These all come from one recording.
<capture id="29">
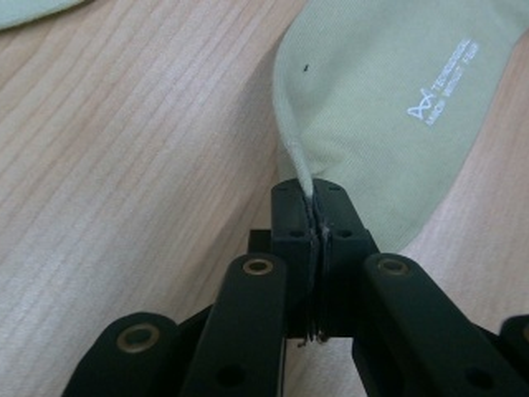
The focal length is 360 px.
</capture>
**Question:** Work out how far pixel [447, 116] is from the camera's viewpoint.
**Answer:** The estimated depth of pixel [447, 116] from the camera is 4.9 in.

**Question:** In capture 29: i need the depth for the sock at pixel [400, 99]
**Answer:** The distance between the lens and the sock at pixel [400, 99] is 4.3 in.

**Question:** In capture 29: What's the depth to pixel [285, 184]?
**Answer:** From the lens, pixel [285, 184] is about 3.8 in away.

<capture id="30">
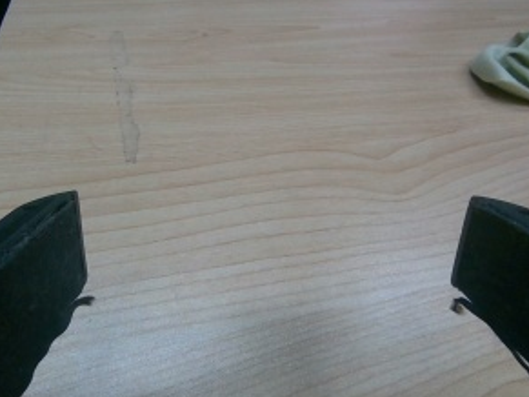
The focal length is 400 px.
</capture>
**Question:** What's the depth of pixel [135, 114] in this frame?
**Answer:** From the lens, pixel [135, 114] is about 8.4 in away.

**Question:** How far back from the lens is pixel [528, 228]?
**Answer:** The z-distance from the camera to pixel [528, 228] is 3.1 in.

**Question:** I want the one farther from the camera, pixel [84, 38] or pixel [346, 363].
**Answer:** Between pixel [84, 38] and pixel [346, 363], the more distant from the lens is pixel [84, 38].

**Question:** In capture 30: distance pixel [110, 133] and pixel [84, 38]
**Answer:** A string stretched from pixel [110, 133] to pixel [84, 38] would measure 4.9 in.

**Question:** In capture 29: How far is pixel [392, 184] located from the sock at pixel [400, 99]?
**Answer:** Straight-line distance, pixel [392, 184] to the sock at pixel [400, 99]: 1.1 in.

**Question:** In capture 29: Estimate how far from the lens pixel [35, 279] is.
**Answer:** The range from the camera to pixel [35, 279] is 4.1 in.

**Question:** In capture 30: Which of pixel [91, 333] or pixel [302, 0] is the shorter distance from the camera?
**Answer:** In the comparison between pixel [91, 333] and pixel [302, 0], the closer to the camera is pixel [91, 333].

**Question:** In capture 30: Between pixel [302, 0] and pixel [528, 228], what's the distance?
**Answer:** The actual distance between pixel [302, 0] and pixel [528, 228] is close to 14.0 in.

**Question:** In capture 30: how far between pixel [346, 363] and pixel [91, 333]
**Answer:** The 3D distance between pixel [346, 363] and pixel [91, 333] comes to 3.2 in.

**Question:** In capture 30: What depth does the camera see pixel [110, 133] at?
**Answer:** Looking through the camera, pixel [110, 133] is about 7.8 in away.

